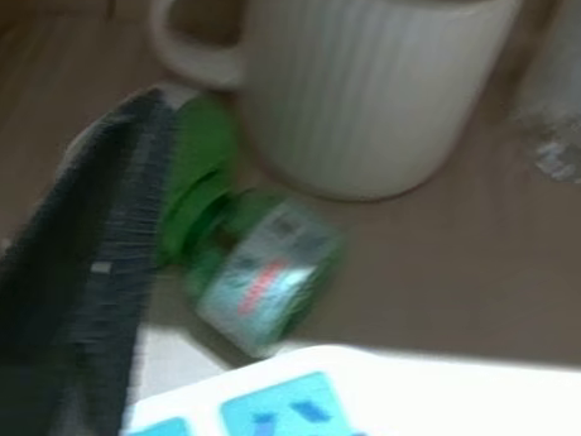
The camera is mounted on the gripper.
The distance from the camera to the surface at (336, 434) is 9.1 inches.
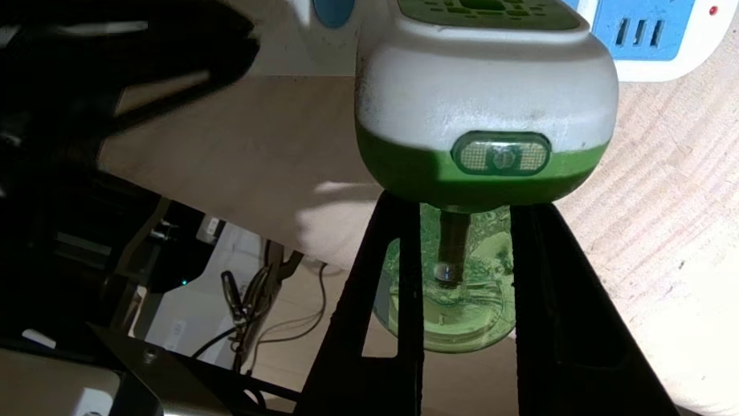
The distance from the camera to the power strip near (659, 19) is 6.6 inches.
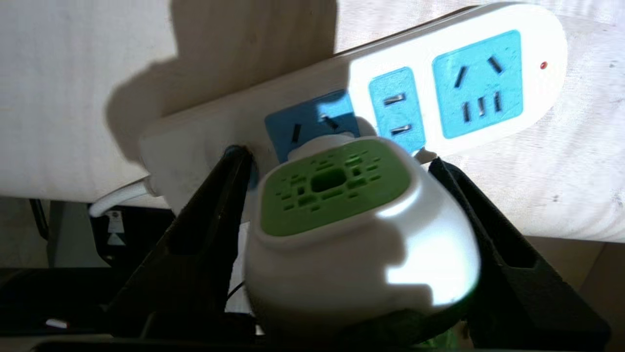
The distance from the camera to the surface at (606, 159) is 7.2 inches.
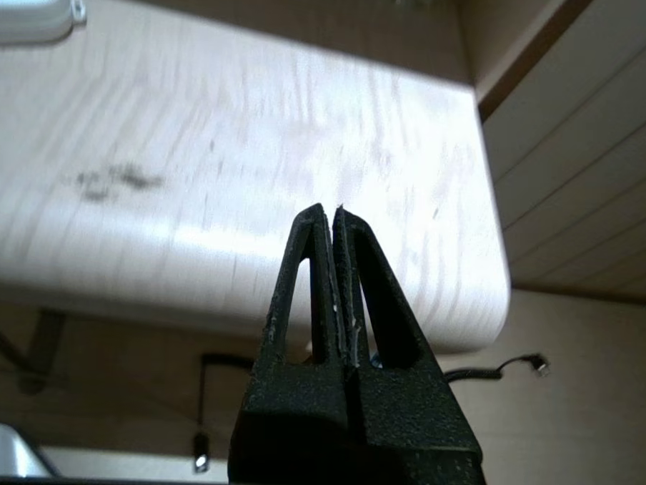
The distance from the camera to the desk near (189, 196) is 10.7 inches.
